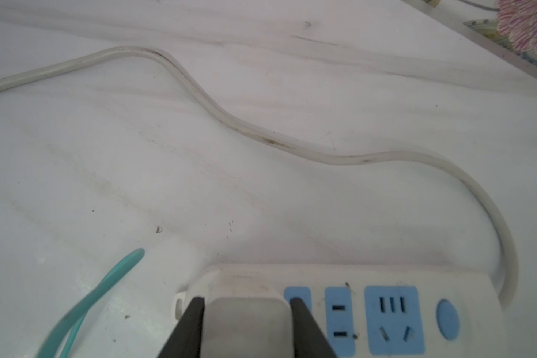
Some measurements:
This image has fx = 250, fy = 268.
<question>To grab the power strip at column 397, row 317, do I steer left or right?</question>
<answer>right</answer>
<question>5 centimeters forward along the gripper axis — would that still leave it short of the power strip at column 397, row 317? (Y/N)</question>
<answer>N</answer>
